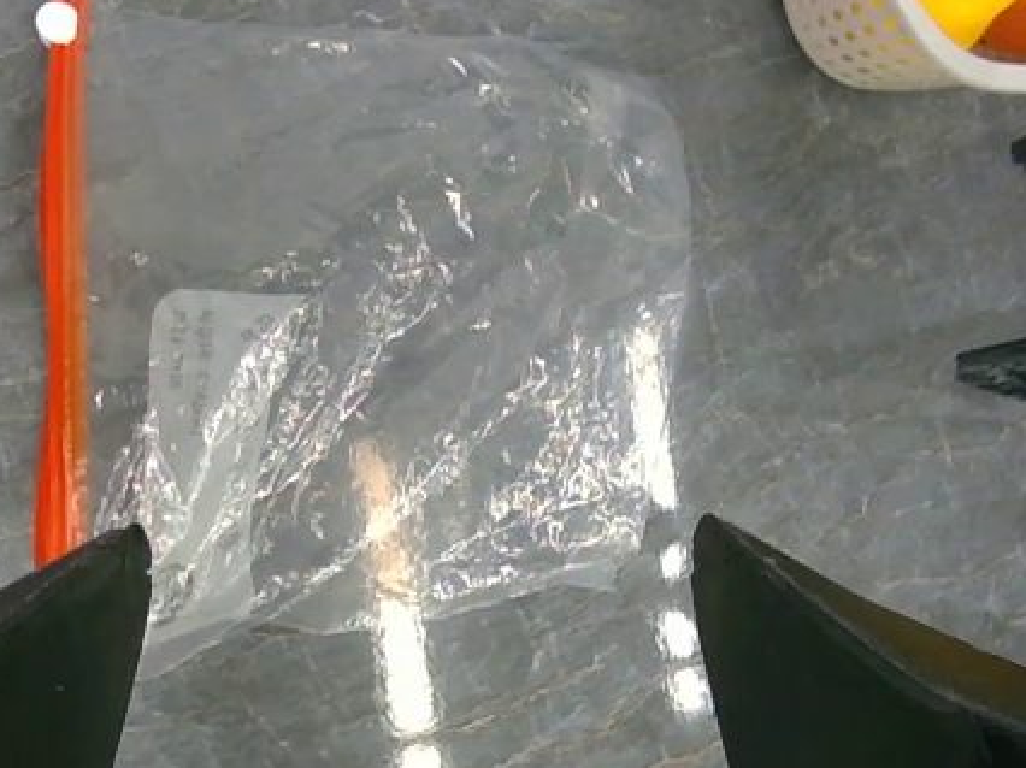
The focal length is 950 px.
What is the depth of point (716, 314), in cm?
46.9
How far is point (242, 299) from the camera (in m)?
0.38
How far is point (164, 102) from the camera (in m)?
0.37
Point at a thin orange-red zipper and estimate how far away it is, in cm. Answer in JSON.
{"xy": [63, 232], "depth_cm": 35.5}
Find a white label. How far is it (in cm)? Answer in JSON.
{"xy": [217, 340], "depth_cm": 38.1}
